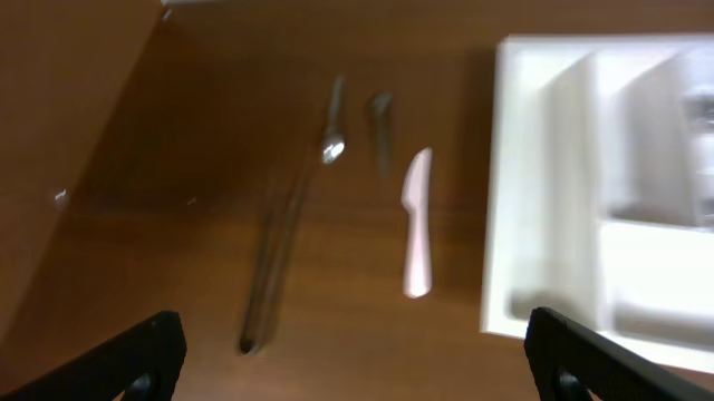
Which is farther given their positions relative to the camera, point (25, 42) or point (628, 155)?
point (25, 42)

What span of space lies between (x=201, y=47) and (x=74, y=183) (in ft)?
0.951

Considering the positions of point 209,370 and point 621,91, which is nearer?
point 209,370

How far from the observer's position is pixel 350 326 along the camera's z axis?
375 millimetres

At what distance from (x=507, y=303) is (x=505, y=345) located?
0.040 m

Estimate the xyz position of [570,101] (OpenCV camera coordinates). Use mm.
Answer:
(244, -114, 413)

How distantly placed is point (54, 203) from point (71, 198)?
21mm

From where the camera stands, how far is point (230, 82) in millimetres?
556

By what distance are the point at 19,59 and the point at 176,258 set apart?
324 mm

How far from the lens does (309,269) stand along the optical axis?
1.343 feet

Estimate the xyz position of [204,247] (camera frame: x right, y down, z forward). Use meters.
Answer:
(-0.189, 0.057, 0.445)

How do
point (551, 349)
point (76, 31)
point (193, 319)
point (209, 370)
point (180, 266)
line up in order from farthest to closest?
point (76, 31), point (180, 266), point (193, 319), point (209, 370), point (551, 349)

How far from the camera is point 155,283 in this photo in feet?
1.433

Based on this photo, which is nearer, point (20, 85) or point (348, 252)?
point (348, 252)

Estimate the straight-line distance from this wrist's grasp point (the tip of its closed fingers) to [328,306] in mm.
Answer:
305

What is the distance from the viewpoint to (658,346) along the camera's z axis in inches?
11.25

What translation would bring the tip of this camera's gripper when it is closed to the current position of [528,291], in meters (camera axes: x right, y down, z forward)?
(0.170, 0.056, 0.263)

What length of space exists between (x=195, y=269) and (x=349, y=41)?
0.387m

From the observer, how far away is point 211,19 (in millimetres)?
630

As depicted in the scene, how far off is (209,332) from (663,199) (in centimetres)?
49.0

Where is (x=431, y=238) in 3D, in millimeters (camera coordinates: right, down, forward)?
(80, 41, 398)

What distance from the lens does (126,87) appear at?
59.7 cm

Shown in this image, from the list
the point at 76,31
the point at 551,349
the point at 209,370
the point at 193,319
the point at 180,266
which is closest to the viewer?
the point at 551,349

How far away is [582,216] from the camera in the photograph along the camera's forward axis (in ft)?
1.192

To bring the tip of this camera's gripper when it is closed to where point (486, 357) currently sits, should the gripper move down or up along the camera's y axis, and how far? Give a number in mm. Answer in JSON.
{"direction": "down", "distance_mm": 114}

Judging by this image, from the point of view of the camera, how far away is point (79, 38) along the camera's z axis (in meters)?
0.524

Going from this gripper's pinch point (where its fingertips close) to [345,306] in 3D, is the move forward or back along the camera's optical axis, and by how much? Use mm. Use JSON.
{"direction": "forward", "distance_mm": 290}
